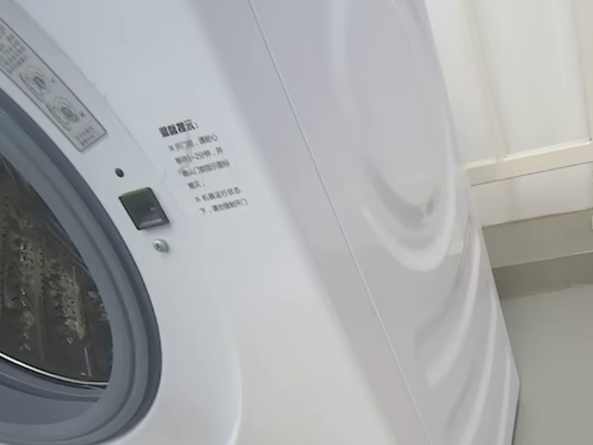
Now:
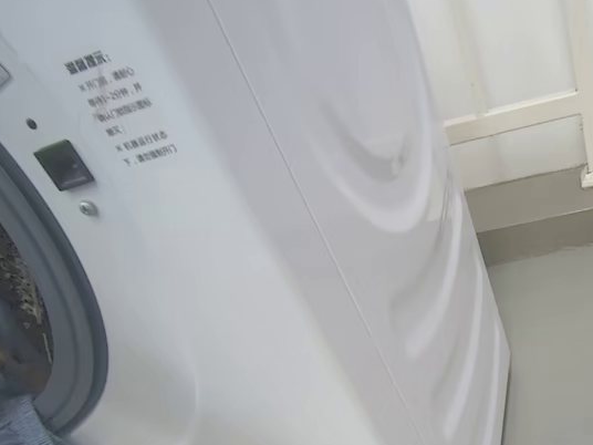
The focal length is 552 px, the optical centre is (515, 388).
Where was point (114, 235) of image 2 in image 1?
[182, 270]
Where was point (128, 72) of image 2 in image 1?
[213, 138]
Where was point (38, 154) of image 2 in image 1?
[122, 198]
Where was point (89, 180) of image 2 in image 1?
[164, 222]
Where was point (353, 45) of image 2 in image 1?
[392, 107]
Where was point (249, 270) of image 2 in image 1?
[298, 305]
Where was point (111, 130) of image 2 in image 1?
[192, 183]
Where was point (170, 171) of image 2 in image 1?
[239, 219]
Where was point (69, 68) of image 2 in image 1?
[162, 131]
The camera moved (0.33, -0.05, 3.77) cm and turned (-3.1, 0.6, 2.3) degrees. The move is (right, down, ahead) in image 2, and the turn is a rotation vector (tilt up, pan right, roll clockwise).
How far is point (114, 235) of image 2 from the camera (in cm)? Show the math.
Same point in image 1: (182, 270)
Lens distortion: too large to triangulate
Depth by eye ≈ 28.7 cm
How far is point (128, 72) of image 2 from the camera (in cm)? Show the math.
Same point in image 1: (213, 138)
Lens distortion: too large to triangulate
Depth by eye ≈ 22.2 cm
